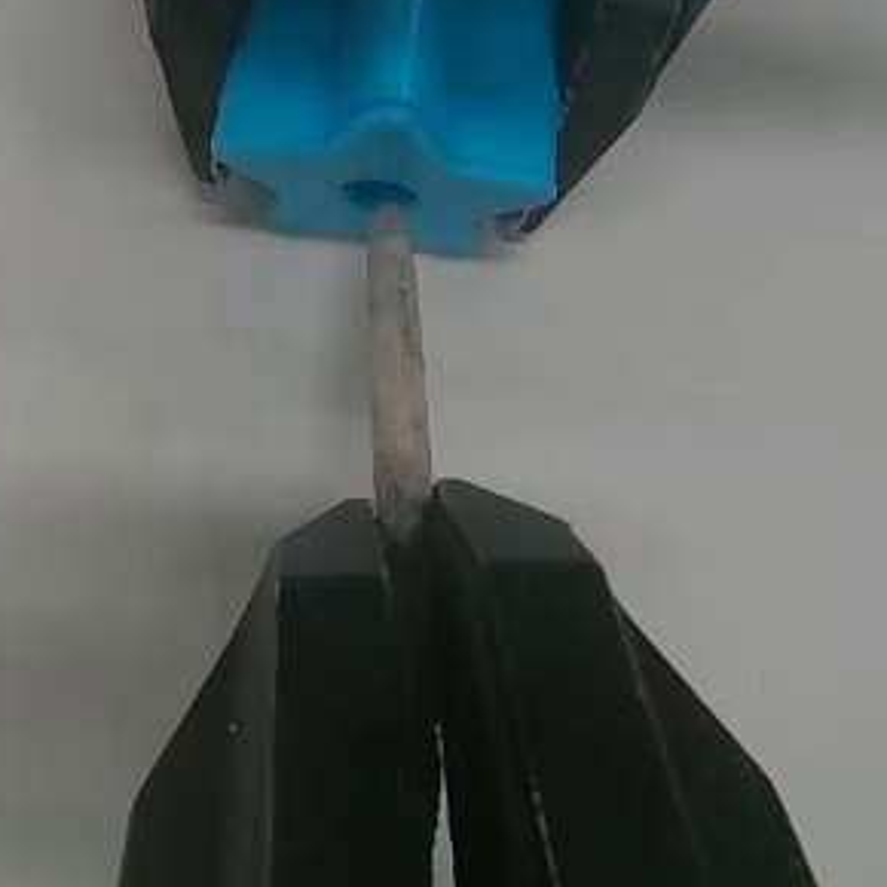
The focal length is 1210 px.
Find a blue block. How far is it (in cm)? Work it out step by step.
Position in the image: (393, 74)
Endpoints: (249, 21), (555, 62)
Apparent size = √((555 − 249)² + (62 − 21)²) = 309 px
Actual size ≈ 2.9 cm
Depth = focal length × actual size / apparent size = 1210 × 2.9 / 309 = 11.4 cm
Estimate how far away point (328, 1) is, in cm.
11.5
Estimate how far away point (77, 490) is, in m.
0.122
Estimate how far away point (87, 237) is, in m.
0.130
